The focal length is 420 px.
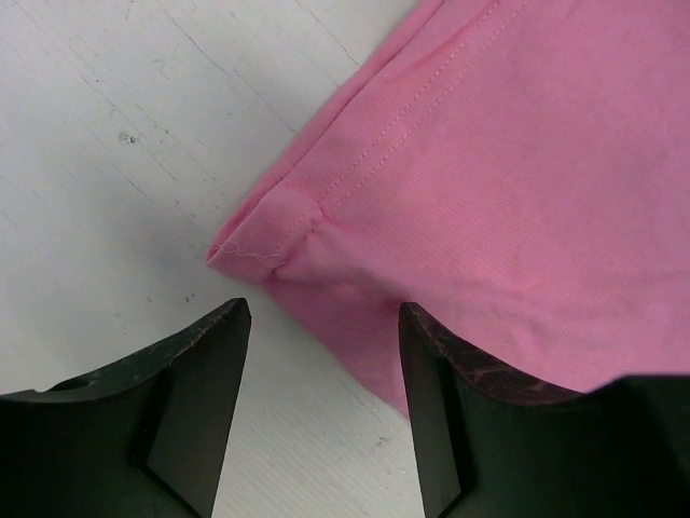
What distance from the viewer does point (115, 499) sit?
69 mm

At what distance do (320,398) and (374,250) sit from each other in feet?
0.21

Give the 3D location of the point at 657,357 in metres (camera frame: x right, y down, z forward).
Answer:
(0.119, 0.035, 0.155)

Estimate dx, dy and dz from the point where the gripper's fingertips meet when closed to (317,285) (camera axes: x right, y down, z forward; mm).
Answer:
(-2, -8, 10)

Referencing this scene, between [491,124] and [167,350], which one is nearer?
[167,350]

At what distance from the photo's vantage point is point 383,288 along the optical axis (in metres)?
0.16

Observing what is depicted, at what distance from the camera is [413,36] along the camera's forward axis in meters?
0.14

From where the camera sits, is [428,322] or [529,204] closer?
[428,322]

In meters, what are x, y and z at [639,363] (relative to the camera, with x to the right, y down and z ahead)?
(0.113, 0.037, 0.156)

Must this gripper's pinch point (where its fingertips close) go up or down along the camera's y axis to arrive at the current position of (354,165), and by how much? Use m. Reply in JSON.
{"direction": "up", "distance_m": 0.051}

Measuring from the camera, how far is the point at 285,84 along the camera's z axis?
0.15m

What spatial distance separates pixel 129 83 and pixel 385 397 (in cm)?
15.3

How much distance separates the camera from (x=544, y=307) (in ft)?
0.51

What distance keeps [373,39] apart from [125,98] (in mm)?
92

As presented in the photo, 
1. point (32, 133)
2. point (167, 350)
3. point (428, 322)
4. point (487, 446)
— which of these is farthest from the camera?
point (32, 133)

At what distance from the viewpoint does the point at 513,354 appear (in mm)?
160

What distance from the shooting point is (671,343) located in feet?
0.50

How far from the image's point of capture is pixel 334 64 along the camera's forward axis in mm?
144

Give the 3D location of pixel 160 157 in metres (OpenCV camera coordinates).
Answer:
(-0.066, -0.040, 0.157)

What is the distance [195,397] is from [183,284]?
79 millimetres

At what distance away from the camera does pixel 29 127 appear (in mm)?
160

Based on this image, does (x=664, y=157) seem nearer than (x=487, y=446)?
No

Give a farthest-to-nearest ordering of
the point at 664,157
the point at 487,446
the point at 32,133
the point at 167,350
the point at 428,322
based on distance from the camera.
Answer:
the point at 32,133 → the point at 664,157 → the point at 428,322 → the point at 167,350 → the point at 487,446

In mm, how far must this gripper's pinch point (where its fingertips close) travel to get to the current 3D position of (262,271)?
26

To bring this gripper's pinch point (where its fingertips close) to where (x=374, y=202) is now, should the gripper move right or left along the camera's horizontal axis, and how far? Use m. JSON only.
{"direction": "right", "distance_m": 0.019}

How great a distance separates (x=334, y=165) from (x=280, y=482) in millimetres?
136

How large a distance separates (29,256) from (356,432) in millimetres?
152
